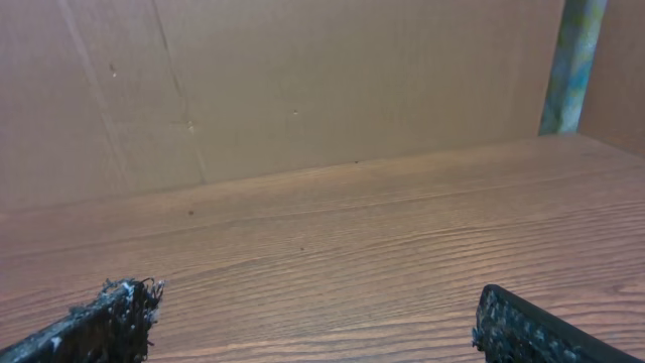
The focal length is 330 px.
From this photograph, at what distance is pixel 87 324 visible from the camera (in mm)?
67

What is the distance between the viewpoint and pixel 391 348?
0.915 feet

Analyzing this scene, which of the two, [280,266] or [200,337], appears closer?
[200,337]

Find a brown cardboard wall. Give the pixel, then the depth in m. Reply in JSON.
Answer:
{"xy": [303, 92], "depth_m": 0.584}

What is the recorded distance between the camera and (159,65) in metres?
0.549

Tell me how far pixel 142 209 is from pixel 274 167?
245 mm

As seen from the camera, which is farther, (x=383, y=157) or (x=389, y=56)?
(x=383, y=157)

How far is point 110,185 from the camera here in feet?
2.056

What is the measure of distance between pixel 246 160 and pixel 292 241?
249 millimetres

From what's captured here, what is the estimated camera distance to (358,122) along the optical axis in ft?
2.012

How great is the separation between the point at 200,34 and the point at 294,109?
0.646ft

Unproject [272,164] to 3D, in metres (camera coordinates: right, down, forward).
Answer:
(-0.091, -0.029, 0.634)

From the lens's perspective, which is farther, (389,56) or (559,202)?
(389,56)

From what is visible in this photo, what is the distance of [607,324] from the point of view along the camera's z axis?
0.899 ft

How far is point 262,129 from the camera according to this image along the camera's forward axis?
1.988 ft

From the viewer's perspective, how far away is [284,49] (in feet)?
1.815

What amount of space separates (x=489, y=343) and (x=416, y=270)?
0.921 ft

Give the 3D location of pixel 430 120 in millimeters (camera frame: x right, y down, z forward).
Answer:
(212, -113, 622)
